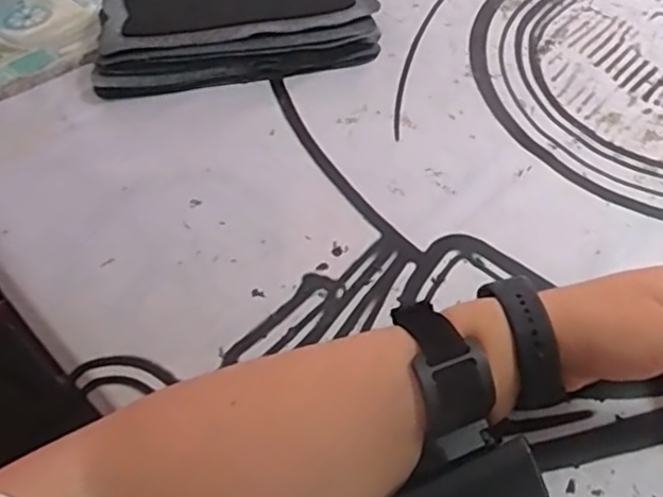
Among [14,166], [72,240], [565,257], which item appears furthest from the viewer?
[14,166]

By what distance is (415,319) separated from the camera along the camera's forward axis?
33.0cm

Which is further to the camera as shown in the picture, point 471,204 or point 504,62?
point 504,62

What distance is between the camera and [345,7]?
53.9 cm

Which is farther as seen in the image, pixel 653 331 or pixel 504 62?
pixel 504 62

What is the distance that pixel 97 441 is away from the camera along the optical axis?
1.023 ft

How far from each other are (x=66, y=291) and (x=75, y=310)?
0.019m

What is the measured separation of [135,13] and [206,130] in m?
0.145

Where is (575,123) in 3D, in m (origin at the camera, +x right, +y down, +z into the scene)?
(0.200, -0.102, 0.485)

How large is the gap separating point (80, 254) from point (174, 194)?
7.0 centimetres

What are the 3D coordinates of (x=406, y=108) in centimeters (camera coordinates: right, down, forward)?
(6.3, -11.6, 50.8)

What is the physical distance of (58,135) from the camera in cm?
52.7

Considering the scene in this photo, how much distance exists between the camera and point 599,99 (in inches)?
19.56

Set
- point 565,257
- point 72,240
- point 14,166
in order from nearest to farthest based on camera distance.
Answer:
point 565,257, point 72,240, point 14,166

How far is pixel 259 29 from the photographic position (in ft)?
1.763

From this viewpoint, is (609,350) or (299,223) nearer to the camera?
(609,350)

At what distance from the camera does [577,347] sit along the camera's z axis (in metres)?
0.310

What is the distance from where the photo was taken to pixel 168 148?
1.676 feet

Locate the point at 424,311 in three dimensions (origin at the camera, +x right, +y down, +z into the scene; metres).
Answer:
(0.050, 0.031, 0.330)

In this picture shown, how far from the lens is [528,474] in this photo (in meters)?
0.304

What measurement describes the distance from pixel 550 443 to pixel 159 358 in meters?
0.227

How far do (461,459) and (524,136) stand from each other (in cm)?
26.6

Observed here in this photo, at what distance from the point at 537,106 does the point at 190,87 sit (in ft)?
0.962
